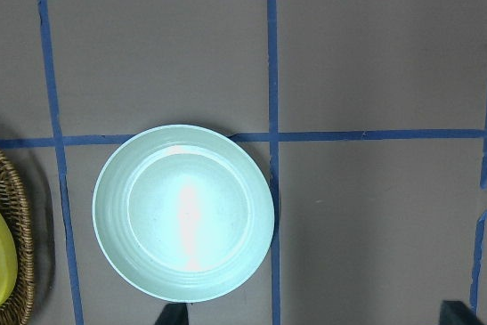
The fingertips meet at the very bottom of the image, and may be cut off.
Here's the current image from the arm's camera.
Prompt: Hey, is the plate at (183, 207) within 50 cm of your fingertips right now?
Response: yes

